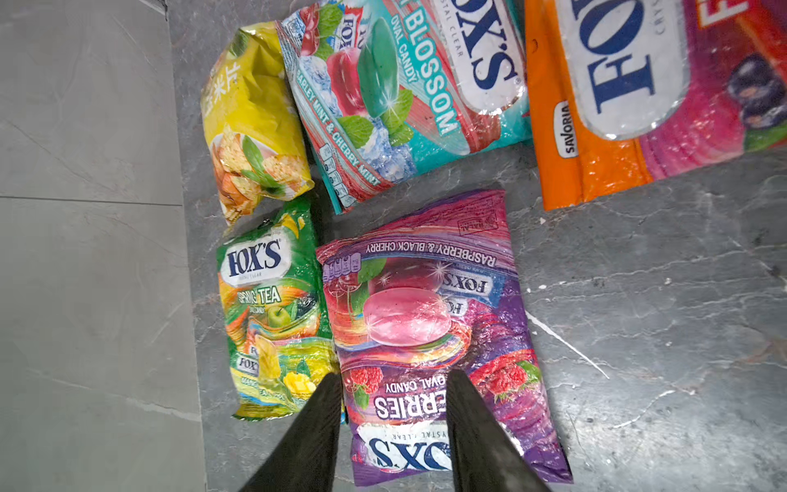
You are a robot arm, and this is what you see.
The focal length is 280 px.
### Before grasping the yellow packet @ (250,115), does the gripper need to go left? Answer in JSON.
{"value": true}

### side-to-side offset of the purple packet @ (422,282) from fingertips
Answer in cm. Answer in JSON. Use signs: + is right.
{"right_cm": 1.7}

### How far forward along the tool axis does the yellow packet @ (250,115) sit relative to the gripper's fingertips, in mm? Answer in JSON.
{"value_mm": 137}

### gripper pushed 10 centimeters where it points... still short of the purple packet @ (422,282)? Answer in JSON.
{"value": false}

